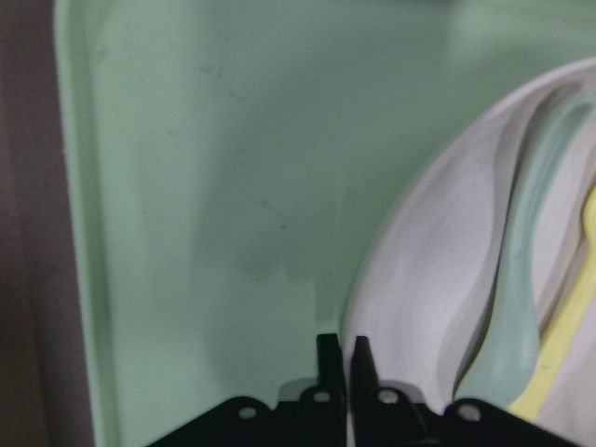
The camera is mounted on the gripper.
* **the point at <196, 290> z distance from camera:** 17 cm
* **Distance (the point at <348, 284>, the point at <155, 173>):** 9 cm
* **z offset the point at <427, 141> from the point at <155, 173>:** 3 cm
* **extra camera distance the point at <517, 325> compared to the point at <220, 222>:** 4 cm
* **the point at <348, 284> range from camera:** 19 cm
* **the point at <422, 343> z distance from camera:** 19 cm
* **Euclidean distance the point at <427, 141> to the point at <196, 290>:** 11 cm
